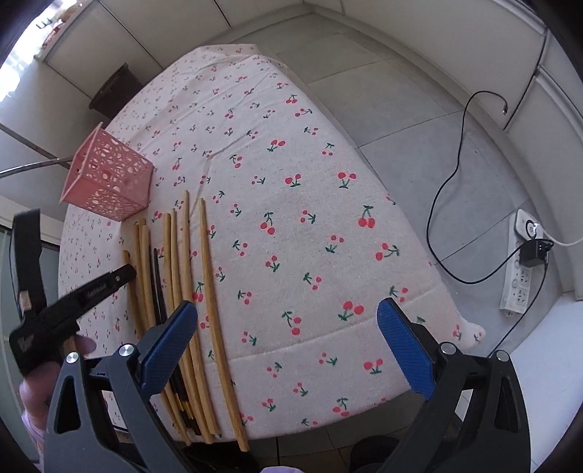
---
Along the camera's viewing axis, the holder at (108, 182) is 0.175m out.
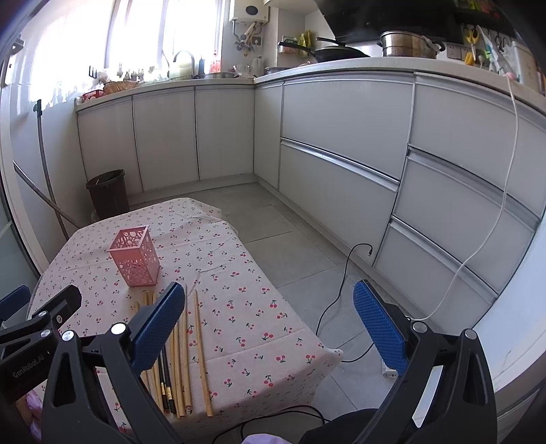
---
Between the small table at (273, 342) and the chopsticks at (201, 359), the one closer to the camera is the chopsticks.
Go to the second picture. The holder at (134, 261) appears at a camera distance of 0.327m.
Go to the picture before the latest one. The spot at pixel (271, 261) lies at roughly 0.167m from the camera.
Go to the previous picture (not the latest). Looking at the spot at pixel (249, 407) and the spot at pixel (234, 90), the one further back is the spot at pixel (234, 90).
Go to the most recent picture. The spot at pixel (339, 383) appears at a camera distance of 0.413m.
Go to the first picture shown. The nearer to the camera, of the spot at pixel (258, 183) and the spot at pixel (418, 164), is the spot at pixel (258, 183).
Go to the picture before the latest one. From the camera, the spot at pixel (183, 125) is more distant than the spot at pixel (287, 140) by 0.060m.
